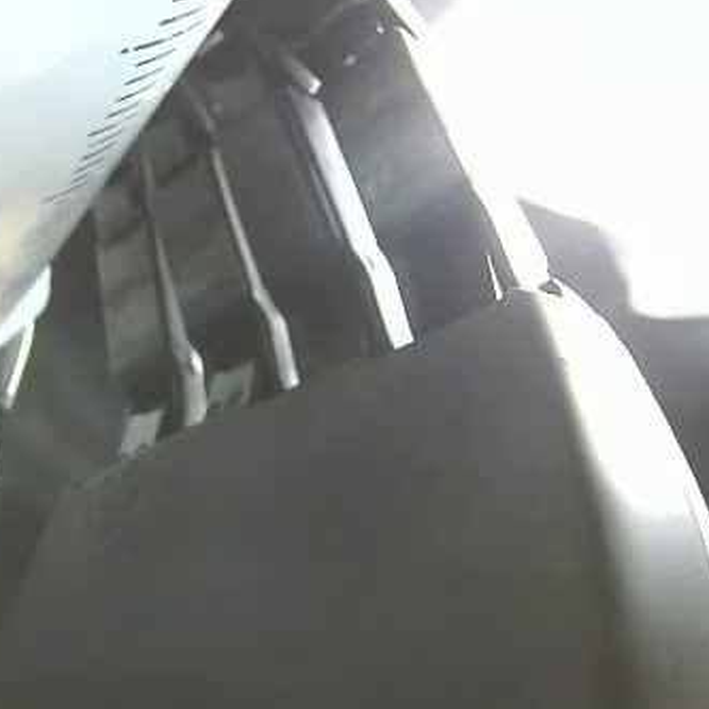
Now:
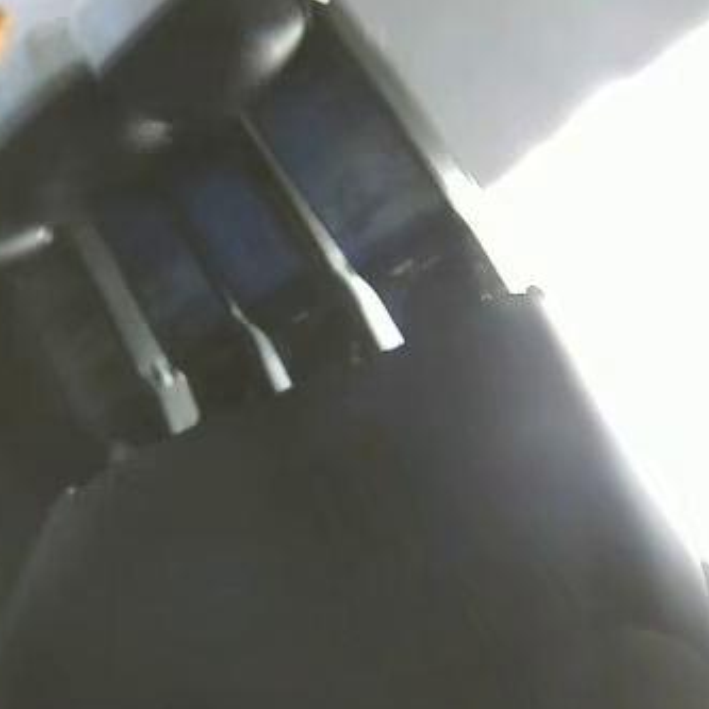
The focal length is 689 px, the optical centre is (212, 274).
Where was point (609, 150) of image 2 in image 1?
out of view
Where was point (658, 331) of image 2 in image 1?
out of view
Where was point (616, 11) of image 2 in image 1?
out of view
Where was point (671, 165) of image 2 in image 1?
out of view
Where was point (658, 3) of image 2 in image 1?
out of view
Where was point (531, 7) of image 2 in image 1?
out of view
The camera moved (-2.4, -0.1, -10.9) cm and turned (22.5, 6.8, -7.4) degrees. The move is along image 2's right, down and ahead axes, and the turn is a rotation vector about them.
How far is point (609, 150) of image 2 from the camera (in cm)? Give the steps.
Match in image 1: out of view, so can't triangulate
Estimated depth ≈ 49.3 cm
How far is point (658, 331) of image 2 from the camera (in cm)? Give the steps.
Match in image 1: out of view, so can't triangulate
Estimated depth ≈ 56.7 cm
